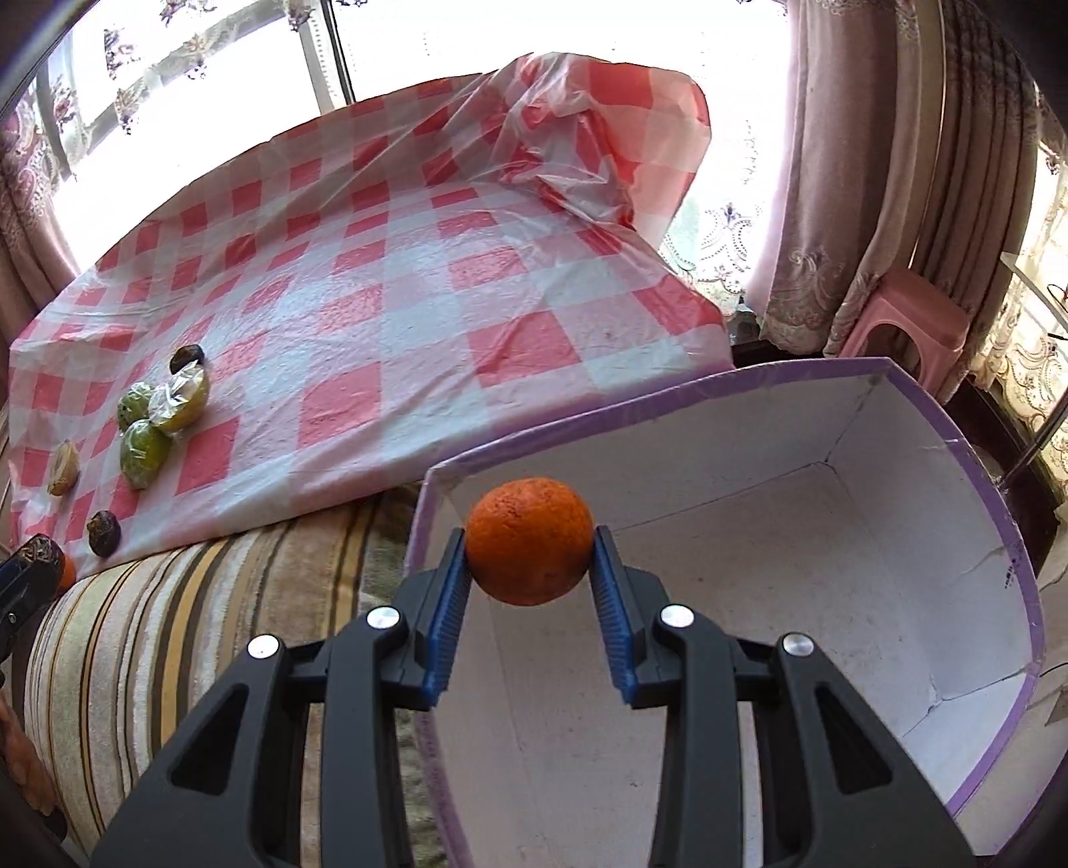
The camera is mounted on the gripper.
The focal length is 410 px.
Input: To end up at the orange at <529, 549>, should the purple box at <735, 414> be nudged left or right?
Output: left
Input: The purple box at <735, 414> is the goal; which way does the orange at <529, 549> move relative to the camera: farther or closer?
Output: farther
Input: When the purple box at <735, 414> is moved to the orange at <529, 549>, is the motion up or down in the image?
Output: down
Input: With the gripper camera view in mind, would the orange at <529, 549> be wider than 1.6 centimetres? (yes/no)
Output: yes
